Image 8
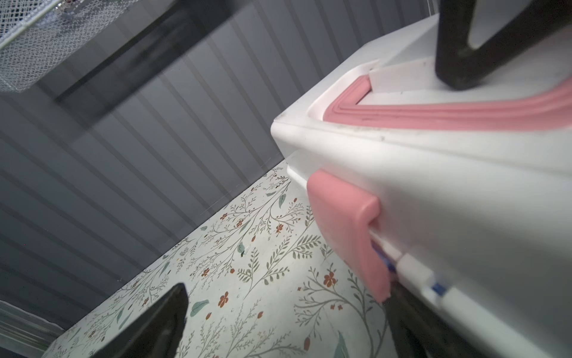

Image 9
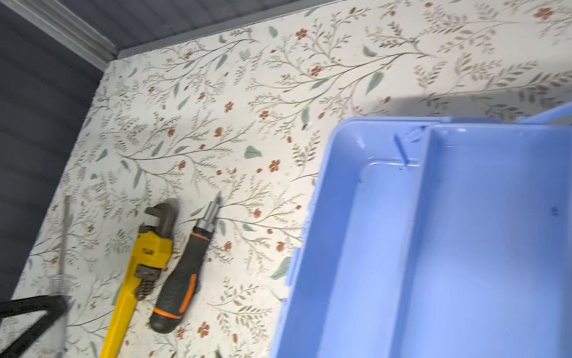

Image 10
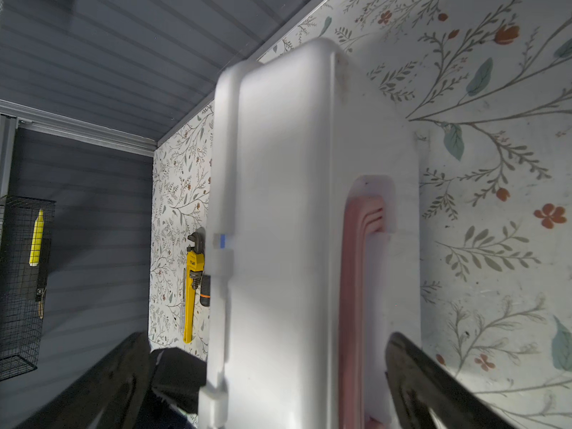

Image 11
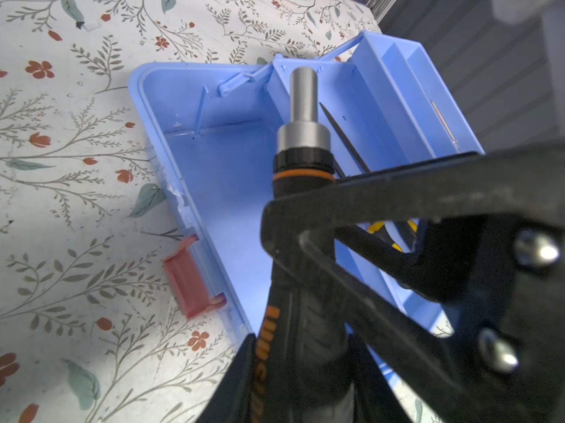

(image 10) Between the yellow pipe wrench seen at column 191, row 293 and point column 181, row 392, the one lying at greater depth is the yellow pipe wrench seen at column 191, row 293.
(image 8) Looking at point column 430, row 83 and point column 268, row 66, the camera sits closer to point column 430, row 83.
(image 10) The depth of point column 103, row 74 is 51.8 centimetres.
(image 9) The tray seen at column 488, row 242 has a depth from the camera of 19.3 centimetres.
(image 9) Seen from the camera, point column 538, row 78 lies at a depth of 28.2 centimetres.
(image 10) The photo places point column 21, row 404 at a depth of 57.1 centimetres.
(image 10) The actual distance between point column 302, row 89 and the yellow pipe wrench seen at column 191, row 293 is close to 55.7 centimetres.
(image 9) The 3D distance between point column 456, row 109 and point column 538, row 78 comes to 7.6 centimetres.
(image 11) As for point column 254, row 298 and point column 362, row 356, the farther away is point column 254, row 298.
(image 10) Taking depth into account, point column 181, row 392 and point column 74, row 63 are 66.1 centimetres apart.
